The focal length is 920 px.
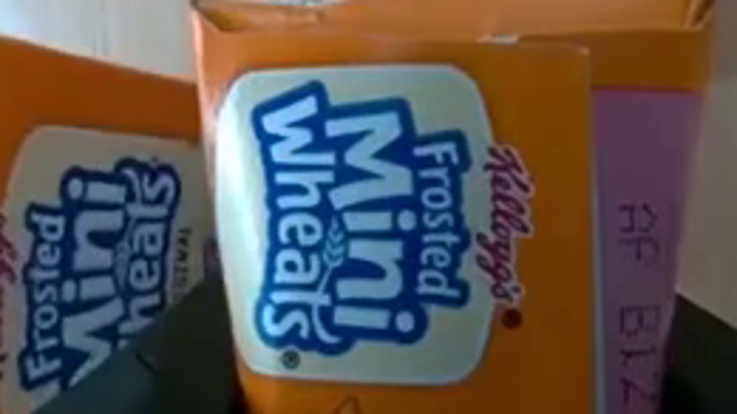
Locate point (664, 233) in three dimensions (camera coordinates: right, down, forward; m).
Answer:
(0.021, 0.002, 0.065)

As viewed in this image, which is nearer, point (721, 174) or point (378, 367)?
point (378, 367)

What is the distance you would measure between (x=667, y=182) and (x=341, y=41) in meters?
0.025

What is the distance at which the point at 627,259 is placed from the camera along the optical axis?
0.213 ft

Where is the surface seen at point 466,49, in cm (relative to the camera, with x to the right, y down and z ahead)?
(0.7, -1.1, 6.2)

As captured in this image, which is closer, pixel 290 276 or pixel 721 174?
pixel 290 276

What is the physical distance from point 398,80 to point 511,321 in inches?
0.72

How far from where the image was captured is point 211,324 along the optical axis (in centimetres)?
8.0

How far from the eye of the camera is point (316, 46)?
0.064 metres

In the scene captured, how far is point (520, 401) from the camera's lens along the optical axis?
0.216 ft

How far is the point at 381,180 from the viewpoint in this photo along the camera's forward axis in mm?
64

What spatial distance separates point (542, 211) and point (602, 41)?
0.012m

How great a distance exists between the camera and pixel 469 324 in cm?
6.5

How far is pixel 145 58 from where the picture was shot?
24.1cm

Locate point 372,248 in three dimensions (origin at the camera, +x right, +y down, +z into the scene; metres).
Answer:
(0.000, 0.003, 0.064)

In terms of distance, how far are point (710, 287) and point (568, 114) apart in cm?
18.4

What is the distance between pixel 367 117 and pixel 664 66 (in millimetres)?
21

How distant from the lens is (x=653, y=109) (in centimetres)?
6.4

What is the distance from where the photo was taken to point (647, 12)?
6.4cm
